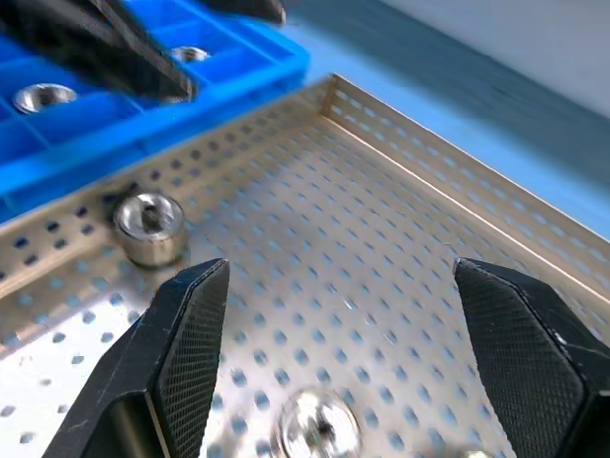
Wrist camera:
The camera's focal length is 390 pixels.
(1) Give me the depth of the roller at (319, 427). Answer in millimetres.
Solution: ~187 millimetres
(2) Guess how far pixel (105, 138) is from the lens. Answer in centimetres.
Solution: ~20.5 centimetres
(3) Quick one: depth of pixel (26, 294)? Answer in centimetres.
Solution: ~19.4 centimetres
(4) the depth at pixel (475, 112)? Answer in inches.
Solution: ~16.5 inches
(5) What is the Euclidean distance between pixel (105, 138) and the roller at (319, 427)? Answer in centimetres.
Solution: ~18.4 centimetres
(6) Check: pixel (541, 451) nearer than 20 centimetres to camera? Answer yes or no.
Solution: Yes
